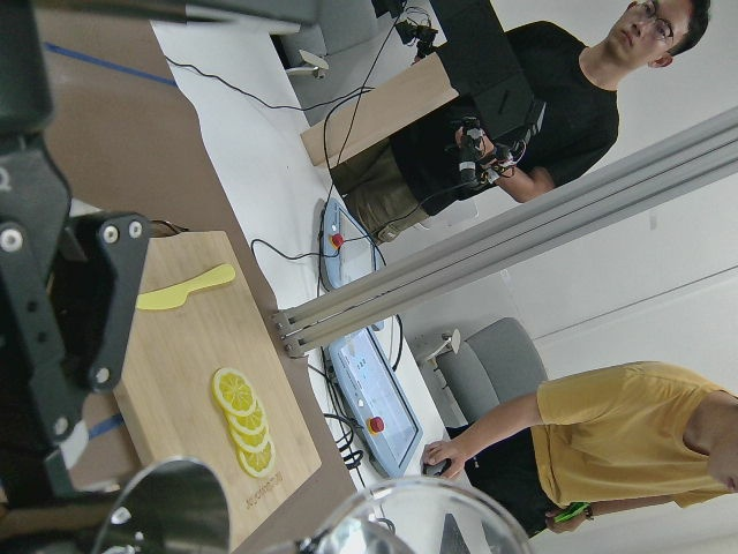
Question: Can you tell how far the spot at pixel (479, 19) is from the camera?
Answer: The spot at pixel (479, 19) sits about 3.9 feet away.

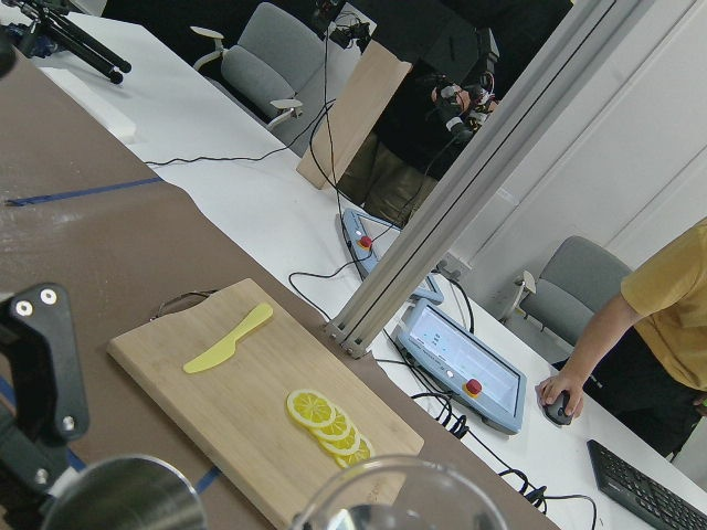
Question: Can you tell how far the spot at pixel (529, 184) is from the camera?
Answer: The spot at pixel (529, 184) sits about 7.9 feet away.

